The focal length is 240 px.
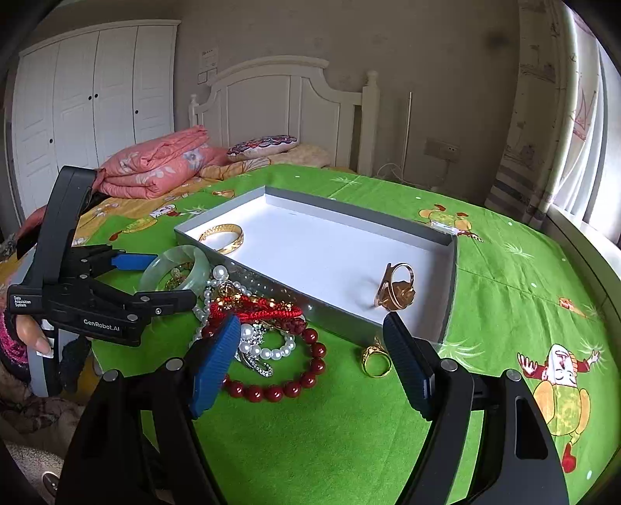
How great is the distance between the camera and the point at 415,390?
69mm

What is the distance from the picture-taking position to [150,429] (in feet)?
0.310

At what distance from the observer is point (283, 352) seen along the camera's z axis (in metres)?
0.148

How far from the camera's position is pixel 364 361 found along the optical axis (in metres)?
0.145

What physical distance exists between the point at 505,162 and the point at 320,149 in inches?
34.69

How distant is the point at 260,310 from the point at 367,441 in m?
0.108

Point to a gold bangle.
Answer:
(222,238)

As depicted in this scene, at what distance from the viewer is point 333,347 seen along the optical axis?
0.523 ft

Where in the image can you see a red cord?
(257, 314)

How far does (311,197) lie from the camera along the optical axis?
321mm

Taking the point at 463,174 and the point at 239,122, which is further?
the point at 239,122

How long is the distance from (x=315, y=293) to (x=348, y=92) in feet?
3.731

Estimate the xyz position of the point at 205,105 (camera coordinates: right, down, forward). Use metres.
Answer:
(-0.801, -1.139, 1.399)

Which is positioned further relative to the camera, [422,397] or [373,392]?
[373,392]

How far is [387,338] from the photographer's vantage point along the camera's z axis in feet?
0.336

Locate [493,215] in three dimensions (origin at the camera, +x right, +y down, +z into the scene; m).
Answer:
(0.376, -0.088, 0.389)

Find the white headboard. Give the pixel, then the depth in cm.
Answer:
(287, 101), 111.8 cm

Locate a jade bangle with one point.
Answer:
(172, 269)

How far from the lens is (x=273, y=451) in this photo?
9.5 cm

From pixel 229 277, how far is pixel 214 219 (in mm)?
122

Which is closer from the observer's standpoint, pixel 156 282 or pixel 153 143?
pixel 156 282

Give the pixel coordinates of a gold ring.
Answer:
(395,287)

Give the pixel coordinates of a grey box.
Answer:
[450, 280]
